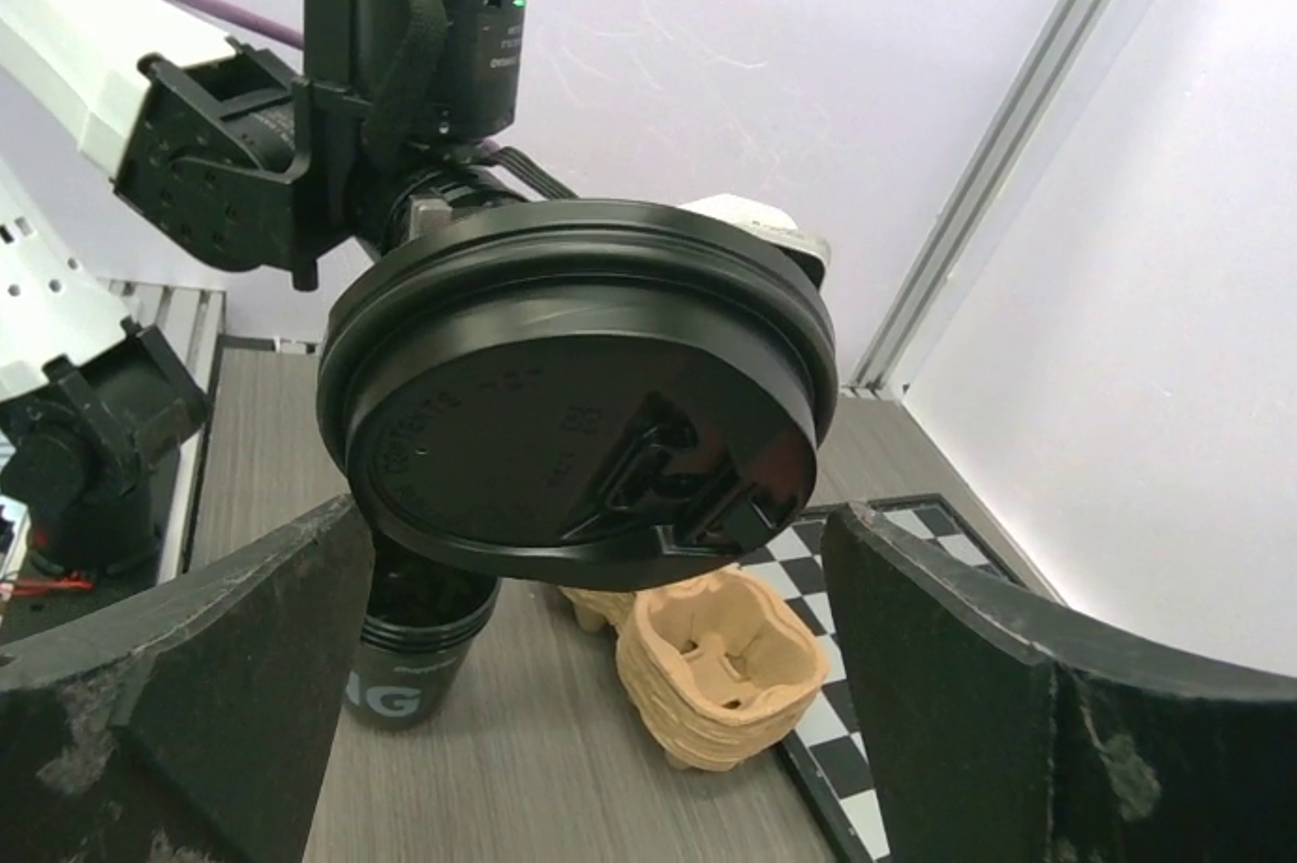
Q: Which one's further back, the black cup or the black round lid?
A: the black cup
Q: How wide is the black round lid, for grasping purposes?
A: 8.4 cm
